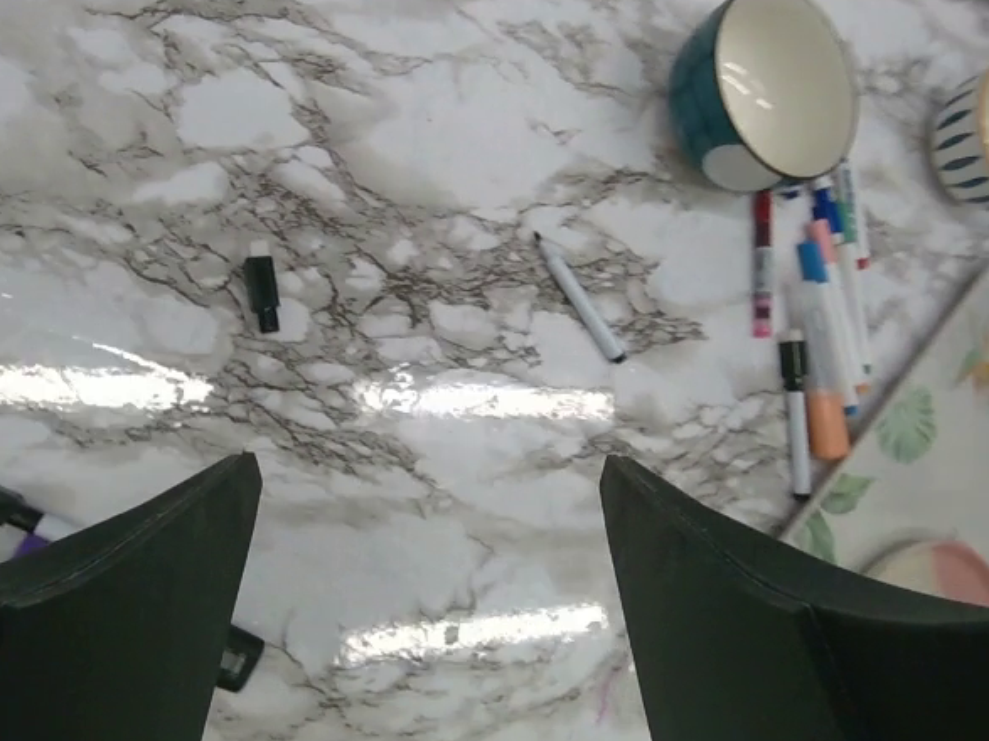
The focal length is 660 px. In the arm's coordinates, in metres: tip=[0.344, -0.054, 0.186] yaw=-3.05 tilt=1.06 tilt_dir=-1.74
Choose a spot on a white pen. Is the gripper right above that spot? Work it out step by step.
White pen: at (593, 320)
Going straight down, the gripper lands at: (292, 470)
Error right in the picture ~ 0.162 m
Error up in the picture ~ 0.083 m
Picture right, in the arm's axes = (cos(yaw), sin(yaw)) = (cos(-3.05), sin(-3.05)) = (-0.996, -0.091)
Picture up, in the arm's axes = (-sin(yaw), cos(yaw)) = (0.091, -0.996)
Move = error right * picture right + error up * picture up = 0.162 * (-0.996, -0.091) + 0.083 * (0.091, -0.996) = (-0.154, -0.097) m
New position = tip + move = (0.344, -0.054) + (-0.154, -0.097) = (0.190, -0.151) m
Distance to move = sqrt((-0.154)**2 + (-0.097)**2) = 0.182 m
Lined up (within 0.02 m)? 0.182 >= 0.02, so no
